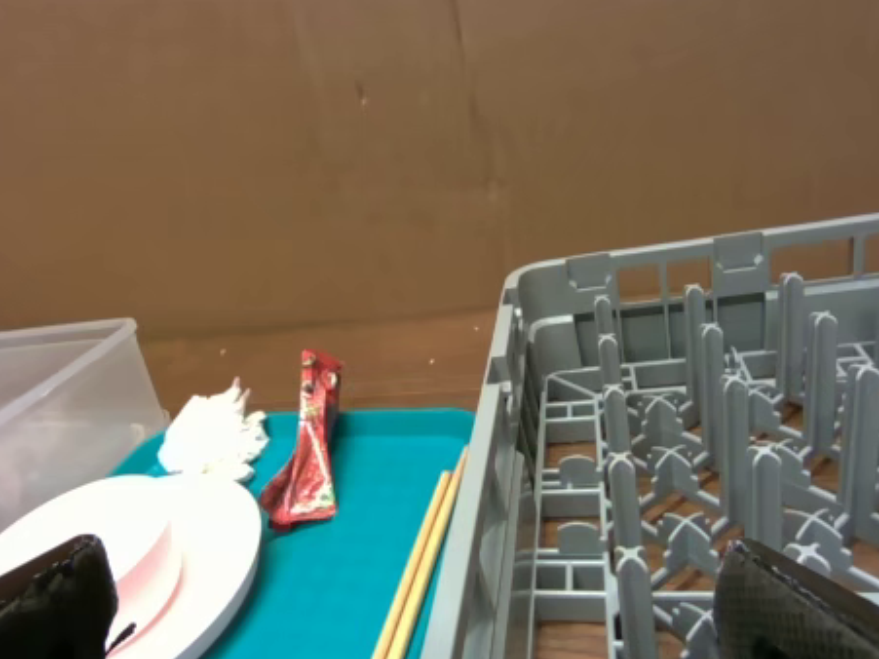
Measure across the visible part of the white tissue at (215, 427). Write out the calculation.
True size ≈ 7.1 cm
Edge pixels: (172, 422), (264, 433)
Apparent size = √((264 - 172)² + (433 - 422)²) = 93 px
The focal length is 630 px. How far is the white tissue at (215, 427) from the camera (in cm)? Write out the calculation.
Depth = focal length × true size / apparent size = 630 × 7.1 / 93 = 48.1 cm
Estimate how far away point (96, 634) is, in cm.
9.1
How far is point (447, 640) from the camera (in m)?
0.185
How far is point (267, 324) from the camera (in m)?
0.743
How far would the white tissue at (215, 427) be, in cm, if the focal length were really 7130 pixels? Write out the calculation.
Depth = focal length × true size / apparent size = 7130 × 7.1 / 93 = 544.3 cm
